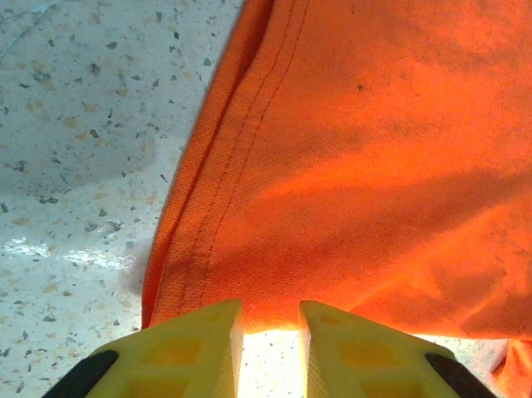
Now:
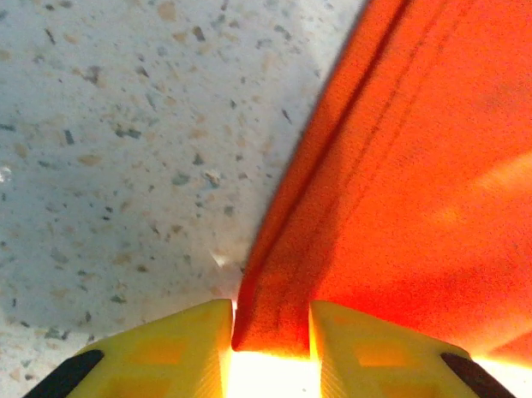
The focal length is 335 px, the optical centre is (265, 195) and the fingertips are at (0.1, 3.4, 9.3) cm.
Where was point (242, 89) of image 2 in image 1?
[129, 164]
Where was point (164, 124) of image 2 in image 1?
[74, 192]
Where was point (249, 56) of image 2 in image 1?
[131, 143]
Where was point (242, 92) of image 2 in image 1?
[129, 166]
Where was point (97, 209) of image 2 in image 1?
[28, 254]
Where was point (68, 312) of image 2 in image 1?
[8, 334]
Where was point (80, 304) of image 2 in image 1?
[17, 326]
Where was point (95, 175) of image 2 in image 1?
[25, 231]
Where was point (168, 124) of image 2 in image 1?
[78, 192]
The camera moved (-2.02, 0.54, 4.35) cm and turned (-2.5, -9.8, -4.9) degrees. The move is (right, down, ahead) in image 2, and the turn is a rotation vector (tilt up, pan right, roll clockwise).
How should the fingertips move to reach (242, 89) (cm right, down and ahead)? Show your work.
Match in image 1: (129, 164)
Lens distortion: small
Corrected for the turn = (129, 164) rotated by (2.5, 9.8, 4.9) degrees = (195, 143)
Disparity in y = 143 - 89 = 54 px
Pixels from centre = 143 - 195 = -52 px
Depth = (focal length × move down - pixels from centre × move ahead) / disparity = (335 × 0.54 - (-52) × 4.35) / 54 = (180.9 - (-226.2)) / 54 = 407.1 / 54 = 7.5 cm
Right of the camera = (x - centre x) × depth / focal length = (242 - 265) × 7.5 / 335 = -0.5 cm
Down from the camera = (y - centre y) × depth / focal length = (89 - 195) × 7.5 / 335 = -2.4 cm
Offset = (right, down, depth) - fingertips = (-0.5, -2.4, 7.5) - (0.1, 3.4, 9.3) = (-0.6, -5.8, -1.8) cm
Between the fingers? no
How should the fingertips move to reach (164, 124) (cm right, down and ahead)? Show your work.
Match in image 1: (74, 192)
Lens distortion: small
Corrected for the turn = (74, 192) rotated by (2.5, 9.8, 4.9) degrees = (145, 165)
Disparity in y = 165 - 124 = 41 px
Pixels from centre = 165 - 195 = -30 px
Depth = (focal length × move down - pixels from centre × move ahead) / disparity = (335 × 0.54 - (-30) × 4.35) / 41 = (180.9 - (-130.5)) / 41 = 311.4 / 41 = 7.6 cm
Right of the camera = (x - centre x) × depth / focal length = (164 - 265) × 7.6 / 335 = -2.3 cm
Down from the camera = (y - centre y) × depth / focal length = (124 - 195) × 7.6 / 335 = -1.6 cm
Offset = (right, down, depth) - fingertips = (-2.3, -1.6, 7.6) - (0.1, 3.4, 9.3) = (-2.4, -5.0, -1.7) cm
Between the fingers? no
